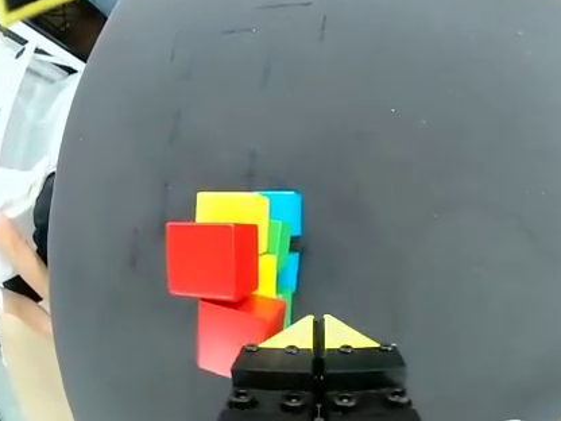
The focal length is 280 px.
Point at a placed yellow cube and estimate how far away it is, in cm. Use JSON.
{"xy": [216, 205], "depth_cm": 13.6}
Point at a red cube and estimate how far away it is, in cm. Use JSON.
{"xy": [211, 255], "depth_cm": 10.3}
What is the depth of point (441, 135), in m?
0.212
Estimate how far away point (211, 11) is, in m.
0.247
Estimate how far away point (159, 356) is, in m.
0.221
